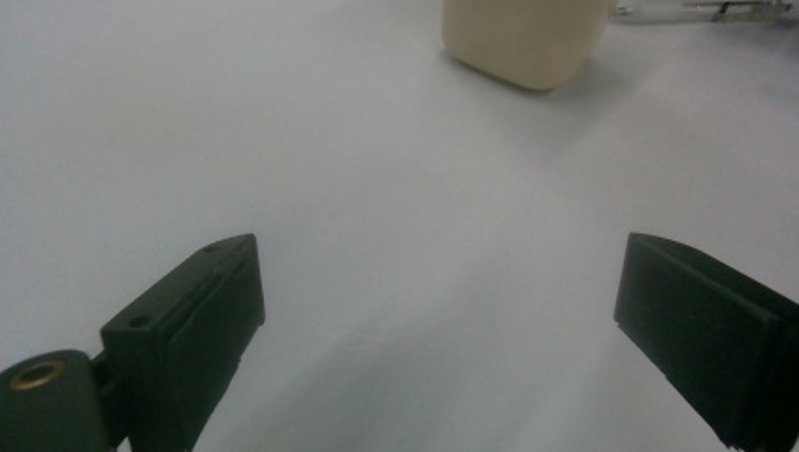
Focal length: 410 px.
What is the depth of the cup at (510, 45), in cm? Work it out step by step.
Physical size ~ 7.8 cm
Edges: (445, 45), (594, 45)
Size in the image = 594 - 445 = 149 px
Depth = focal length * physical size / size in the image = 410 * 7.8 / 149 = 21.5 cm
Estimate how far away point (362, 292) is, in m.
0.15
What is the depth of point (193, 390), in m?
0.07
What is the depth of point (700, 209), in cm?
18.5
